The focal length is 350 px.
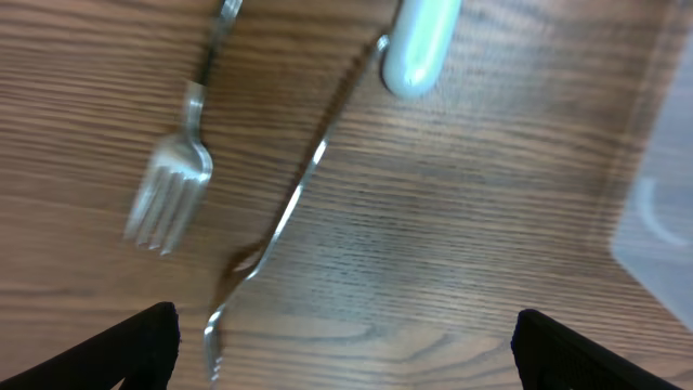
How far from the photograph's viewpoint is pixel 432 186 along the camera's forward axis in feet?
0.508

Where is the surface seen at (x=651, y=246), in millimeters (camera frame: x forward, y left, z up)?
(158, -138, -23)

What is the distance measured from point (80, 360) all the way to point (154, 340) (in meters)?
0.021

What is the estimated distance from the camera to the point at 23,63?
0.147 meters

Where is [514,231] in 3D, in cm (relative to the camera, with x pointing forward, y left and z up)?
(16.0, -7.6, -1.6)

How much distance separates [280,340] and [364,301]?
0.171 feet

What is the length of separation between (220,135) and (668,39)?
179mm

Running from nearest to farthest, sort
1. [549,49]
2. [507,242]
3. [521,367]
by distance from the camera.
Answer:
[521,367], [549,49], [507,242]

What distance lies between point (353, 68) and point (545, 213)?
0.105 metres

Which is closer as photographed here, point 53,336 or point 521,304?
point 521,304

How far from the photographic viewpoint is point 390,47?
0.430ft

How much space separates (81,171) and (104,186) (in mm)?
12

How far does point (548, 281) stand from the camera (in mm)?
168

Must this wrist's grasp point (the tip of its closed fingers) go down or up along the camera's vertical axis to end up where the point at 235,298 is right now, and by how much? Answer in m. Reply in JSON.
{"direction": "down", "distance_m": 0.019}

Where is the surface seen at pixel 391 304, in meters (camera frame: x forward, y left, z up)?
(0.177, -0.022, -0.055)

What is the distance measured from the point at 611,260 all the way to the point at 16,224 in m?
0.289

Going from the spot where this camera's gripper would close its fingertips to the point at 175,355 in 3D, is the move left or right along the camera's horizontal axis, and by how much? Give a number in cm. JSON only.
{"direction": "left", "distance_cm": 4.6}

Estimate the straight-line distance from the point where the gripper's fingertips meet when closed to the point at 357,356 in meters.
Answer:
0.109

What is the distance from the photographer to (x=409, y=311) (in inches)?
7.00

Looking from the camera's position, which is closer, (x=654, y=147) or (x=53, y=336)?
(x=654, y=147)

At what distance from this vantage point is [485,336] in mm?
180

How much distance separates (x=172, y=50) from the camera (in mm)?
142

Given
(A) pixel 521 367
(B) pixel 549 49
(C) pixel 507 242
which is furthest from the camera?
(C) pixel 507 242

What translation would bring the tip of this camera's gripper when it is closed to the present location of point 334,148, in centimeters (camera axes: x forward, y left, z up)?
(5.7, 0.5, 5.4)

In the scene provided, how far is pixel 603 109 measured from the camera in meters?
0.140

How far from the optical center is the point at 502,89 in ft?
0.457

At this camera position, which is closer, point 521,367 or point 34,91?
point 521,367
